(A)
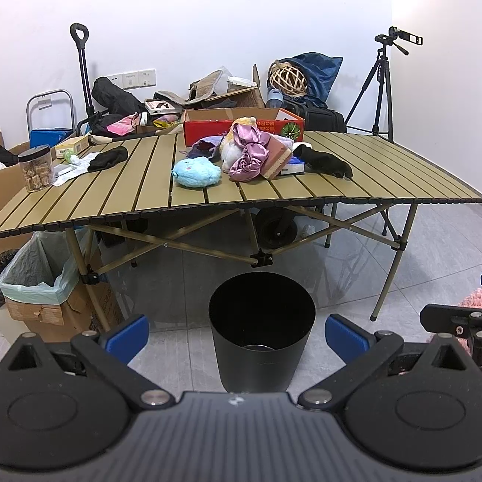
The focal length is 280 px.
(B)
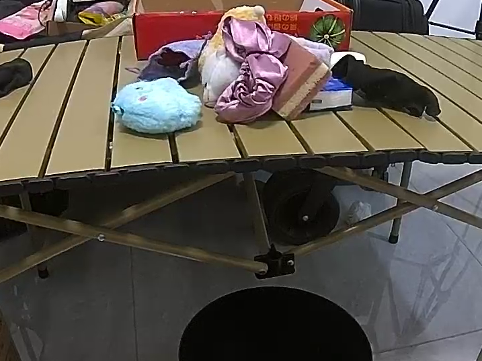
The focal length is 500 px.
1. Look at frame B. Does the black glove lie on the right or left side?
right
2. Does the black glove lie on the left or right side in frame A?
right
